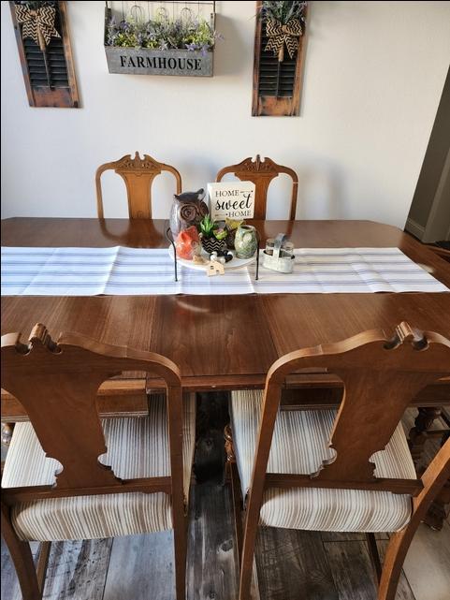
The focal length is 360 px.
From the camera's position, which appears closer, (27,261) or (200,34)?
(27,261)

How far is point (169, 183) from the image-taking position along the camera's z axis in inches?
70.2

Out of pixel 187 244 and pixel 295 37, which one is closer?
pixel 187 244

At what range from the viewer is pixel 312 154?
5.82 feet

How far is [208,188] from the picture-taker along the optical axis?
3.78 ft

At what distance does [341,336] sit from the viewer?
878mm

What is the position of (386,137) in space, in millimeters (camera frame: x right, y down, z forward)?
(774, -779, 1744)

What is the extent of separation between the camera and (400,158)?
181cm

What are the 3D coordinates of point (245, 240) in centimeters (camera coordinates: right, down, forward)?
(6, -18, 111)

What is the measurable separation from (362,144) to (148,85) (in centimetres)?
102

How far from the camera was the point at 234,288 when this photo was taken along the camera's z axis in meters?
1.04

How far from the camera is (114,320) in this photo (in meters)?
0.89

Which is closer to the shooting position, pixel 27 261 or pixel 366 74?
pixel 27 261

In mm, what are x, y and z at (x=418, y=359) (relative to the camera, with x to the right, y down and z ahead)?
(295, 91, 555)

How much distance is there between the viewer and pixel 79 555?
106 cm

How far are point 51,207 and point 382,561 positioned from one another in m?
1.93

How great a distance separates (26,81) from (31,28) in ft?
0.72

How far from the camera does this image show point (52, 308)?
3.00ft

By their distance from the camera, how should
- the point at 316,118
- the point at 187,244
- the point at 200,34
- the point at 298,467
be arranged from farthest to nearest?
the point at 316,118 → the point at 200,34 → the point at 187,244 → the point at 298,467

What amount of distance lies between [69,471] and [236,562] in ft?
2.19

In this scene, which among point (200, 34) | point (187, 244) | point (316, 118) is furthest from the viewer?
point (316, 118)

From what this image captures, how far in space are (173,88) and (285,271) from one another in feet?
3.34

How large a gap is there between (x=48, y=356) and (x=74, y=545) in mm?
890
